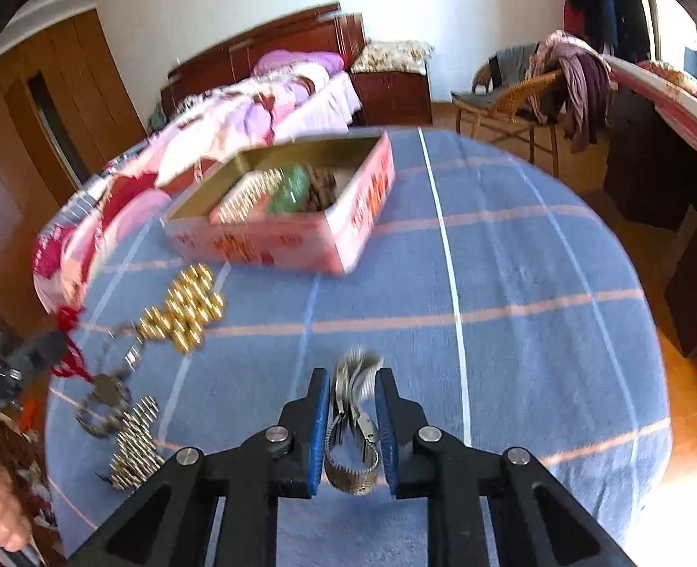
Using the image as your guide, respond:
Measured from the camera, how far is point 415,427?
0.262ft

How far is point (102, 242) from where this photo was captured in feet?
1.82

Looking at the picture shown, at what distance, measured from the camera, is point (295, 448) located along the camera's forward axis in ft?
0.24

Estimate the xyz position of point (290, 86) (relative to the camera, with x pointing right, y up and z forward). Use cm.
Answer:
(-27.4, 93.3, 115.1)

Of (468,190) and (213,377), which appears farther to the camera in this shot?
(468,190)

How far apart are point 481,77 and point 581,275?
140.9 centimetres

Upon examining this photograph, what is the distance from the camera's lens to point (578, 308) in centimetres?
13.5

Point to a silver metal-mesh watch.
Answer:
[353,450]

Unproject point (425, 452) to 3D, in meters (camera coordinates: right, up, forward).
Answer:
(0.021, -0.046, 0.070)

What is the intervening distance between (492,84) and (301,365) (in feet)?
5.02

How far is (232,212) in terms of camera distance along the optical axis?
11.74 inches

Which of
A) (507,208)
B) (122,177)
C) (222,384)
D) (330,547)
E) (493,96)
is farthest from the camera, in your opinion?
(493,96)

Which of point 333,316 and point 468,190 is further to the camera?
point 468,190

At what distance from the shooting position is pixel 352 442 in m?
0.12

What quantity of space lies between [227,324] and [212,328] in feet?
0.05

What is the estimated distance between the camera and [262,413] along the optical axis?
0.484 feet

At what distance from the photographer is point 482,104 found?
901mm

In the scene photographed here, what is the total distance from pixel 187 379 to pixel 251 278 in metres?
0.09
